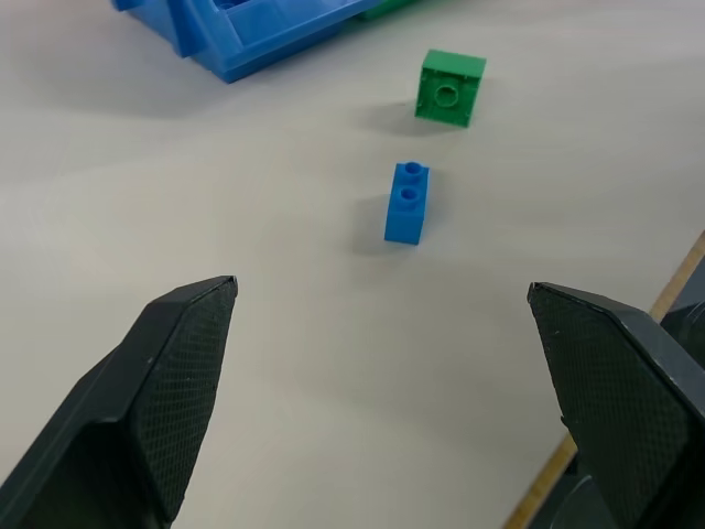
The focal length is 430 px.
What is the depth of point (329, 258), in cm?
18.6
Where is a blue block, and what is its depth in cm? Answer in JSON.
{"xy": [407, 201], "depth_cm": 18.1}
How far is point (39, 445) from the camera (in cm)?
5.5
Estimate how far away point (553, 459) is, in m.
0.13
